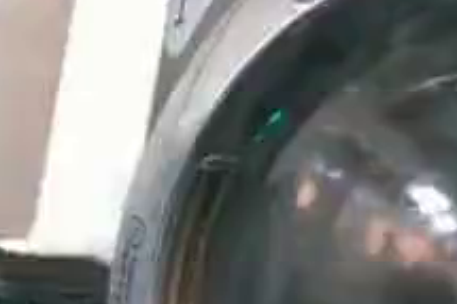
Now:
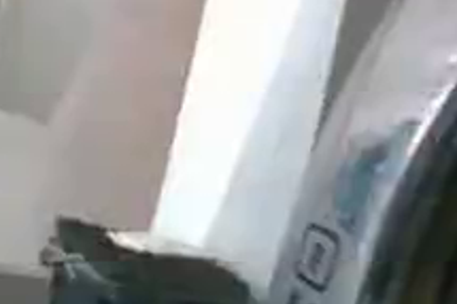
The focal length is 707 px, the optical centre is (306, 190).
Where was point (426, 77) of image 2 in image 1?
[174, 143]
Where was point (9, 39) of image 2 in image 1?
out of view
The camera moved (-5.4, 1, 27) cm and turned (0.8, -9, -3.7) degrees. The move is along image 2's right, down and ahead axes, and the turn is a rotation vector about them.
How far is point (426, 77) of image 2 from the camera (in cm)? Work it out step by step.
Same point in image 1: (174, 143)
Lens distortion: small
Without the rotation = (174, 143) rotated by (-0.8, 9, 3.7) degrees = (289, 149)
Shift in x = 289 - 426 = -137 px
Pixels from centre = 289 - 306 = -17 px
Depth = (focal length * move right - pixels from centre * move ahead) / shift = (707 * (-5.4) - (-17) * 27) / (-137) = (-3817.8 - (-459)) / (-137) = -3358.8 / (-137) = 24.5 cm
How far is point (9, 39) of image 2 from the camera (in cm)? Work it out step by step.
Same point in image 1: out of view, so can't triangulate
Depth by eye ~ 135.0 cm
